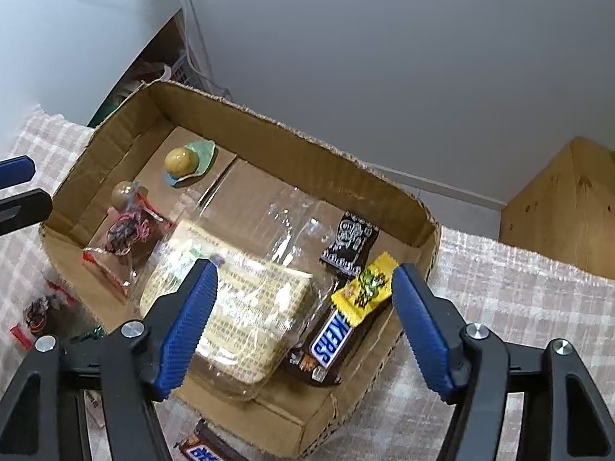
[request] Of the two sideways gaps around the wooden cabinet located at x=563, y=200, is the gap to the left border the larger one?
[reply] yes
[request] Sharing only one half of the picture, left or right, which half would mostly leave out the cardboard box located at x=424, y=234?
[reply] left
